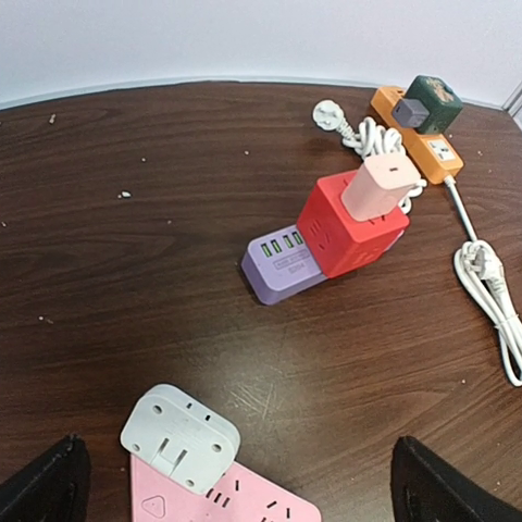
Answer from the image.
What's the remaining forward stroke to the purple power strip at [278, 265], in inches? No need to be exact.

About 8 inches

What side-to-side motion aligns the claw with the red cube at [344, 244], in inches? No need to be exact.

Right by 3 inches

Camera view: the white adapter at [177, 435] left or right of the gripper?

Left

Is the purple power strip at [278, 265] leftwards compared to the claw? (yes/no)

No

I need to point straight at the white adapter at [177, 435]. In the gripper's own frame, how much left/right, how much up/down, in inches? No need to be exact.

Left by 1 inch, down by 3 inches

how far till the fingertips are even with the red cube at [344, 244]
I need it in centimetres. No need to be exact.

About 18 centimetres

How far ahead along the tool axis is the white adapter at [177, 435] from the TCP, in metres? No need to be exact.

About 0.08 metres

